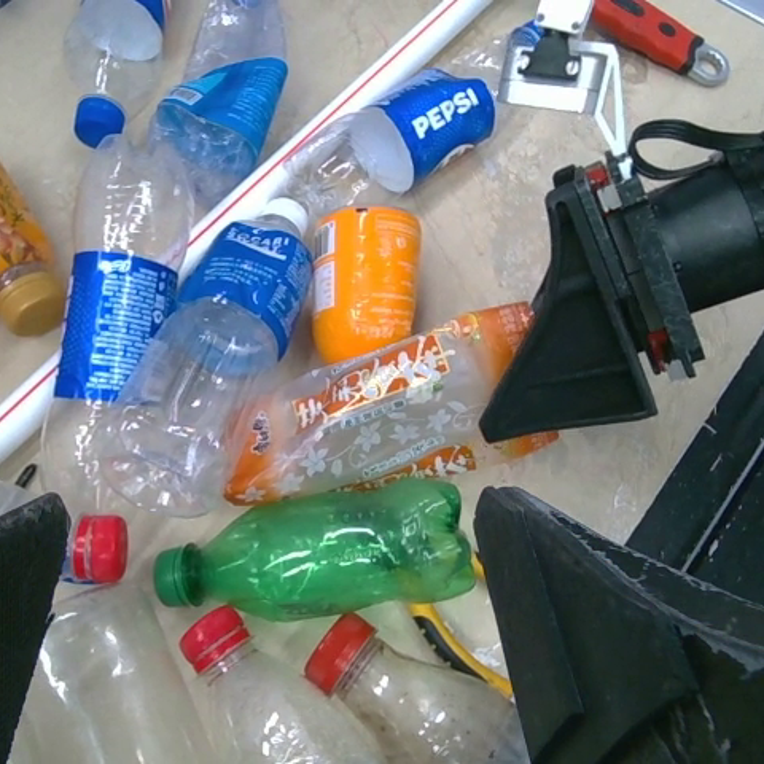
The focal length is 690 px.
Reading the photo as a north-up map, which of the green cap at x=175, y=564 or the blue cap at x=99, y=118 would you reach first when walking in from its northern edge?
the blue cap
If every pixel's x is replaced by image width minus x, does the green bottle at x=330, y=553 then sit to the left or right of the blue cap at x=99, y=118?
left
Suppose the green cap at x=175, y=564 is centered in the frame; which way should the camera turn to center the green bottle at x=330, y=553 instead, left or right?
right
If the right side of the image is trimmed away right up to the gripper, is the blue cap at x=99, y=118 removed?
no
